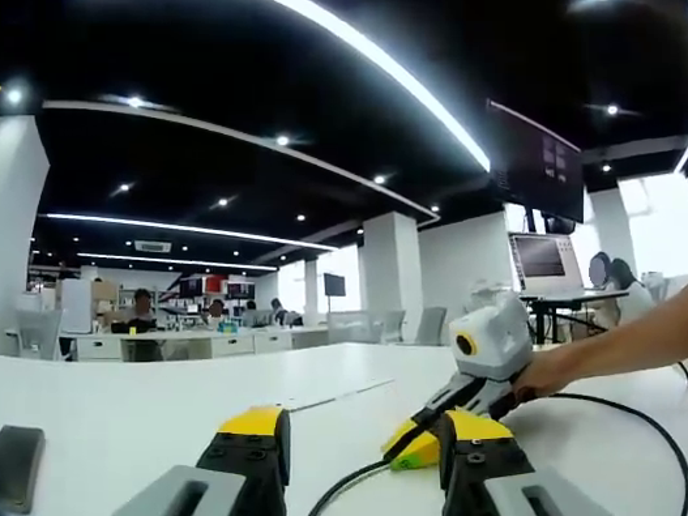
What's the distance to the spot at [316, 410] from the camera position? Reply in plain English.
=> About 1.2ft from the camera.
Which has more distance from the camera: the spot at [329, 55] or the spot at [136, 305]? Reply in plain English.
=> That would be the spot at [136, 305].
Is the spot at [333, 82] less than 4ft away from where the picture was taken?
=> No.
